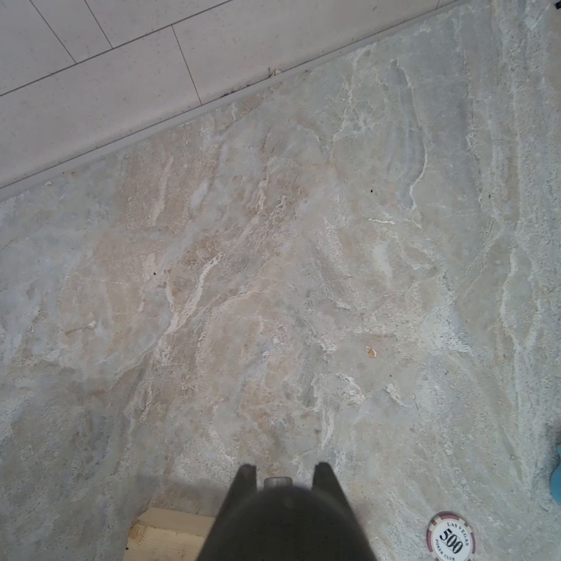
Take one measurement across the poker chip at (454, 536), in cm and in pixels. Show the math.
Real span ≈ 4.2 cm
Opposite edges: (426, 536), (474, 536)
Apparent span = 474 - 426 = 48 px
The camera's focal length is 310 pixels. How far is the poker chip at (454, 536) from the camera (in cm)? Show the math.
Depth = focal length × real span / apparent span = 310 × 4.2 / 48 = 27.1 cm
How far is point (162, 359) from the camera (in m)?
0.320
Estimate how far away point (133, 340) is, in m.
0.326
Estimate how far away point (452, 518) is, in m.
0.279
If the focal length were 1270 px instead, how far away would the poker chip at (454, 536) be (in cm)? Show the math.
Depth = focal length × real span / apparent span = 1270 × 4.2 / 48 = 111.1 cm
